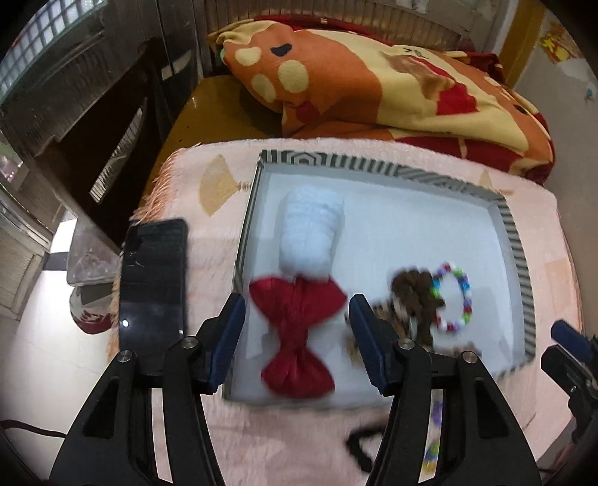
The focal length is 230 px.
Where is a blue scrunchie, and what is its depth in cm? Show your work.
Pixel: (312, 232)
Edge pixels: (300, 275), (318, 187)
Size in the image = √((318 − 300)² + (275 − 187)²) = 90 px
Real size ≈ 7.4 cm
Depth = focal length × real size ÷ size in the image = 230 × 7.4 ÷ 90 = 18.9 cm
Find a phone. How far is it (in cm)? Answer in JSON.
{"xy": [153, 284], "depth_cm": 18.0}
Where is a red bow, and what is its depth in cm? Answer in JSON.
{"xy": [297, 331], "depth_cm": 15.8}
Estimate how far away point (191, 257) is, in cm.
20.1
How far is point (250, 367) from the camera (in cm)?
16.3
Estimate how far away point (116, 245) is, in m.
0.29
